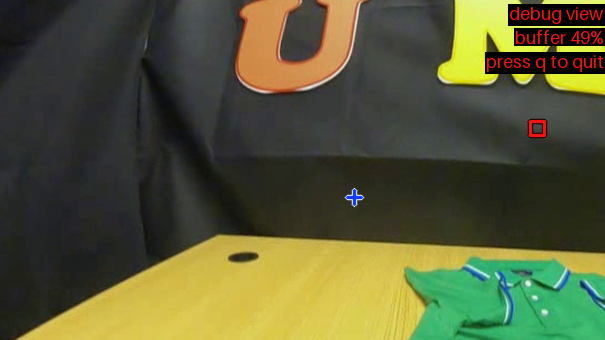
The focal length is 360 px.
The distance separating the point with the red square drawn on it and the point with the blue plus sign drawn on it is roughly thirty-seven centimetres.
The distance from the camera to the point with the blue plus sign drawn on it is sixty-six centimetres.
